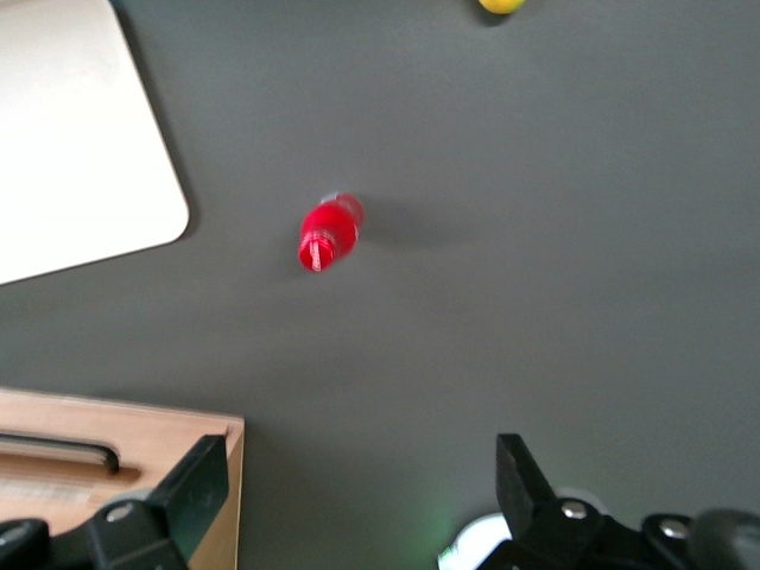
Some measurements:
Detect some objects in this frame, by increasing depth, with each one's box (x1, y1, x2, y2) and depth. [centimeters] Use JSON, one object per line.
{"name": "red bottle", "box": [299, 194, 363, 272], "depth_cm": 34.8}
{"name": "wooden box", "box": [0, 388, 243, 570], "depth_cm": 43.8}
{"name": "white object", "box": [0, 0, 189, 284], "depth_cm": 48.5}

